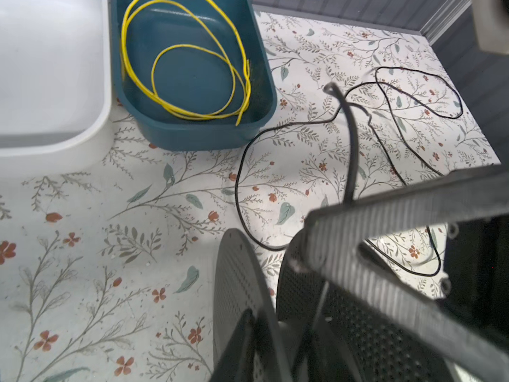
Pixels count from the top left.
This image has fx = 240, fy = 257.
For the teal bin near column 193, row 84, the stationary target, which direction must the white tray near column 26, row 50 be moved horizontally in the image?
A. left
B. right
B.
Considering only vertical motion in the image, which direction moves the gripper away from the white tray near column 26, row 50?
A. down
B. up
A.
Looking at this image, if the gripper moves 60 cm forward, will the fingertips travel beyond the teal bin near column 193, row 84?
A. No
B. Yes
B.
